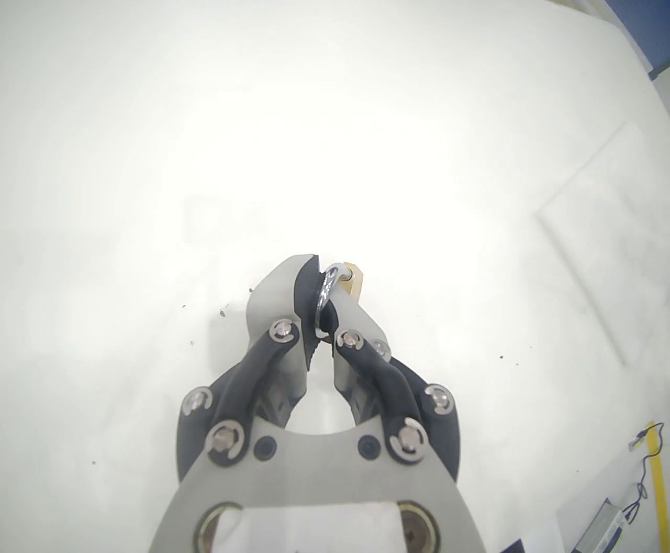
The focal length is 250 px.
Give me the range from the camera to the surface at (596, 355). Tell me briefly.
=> Close to 41 cm.
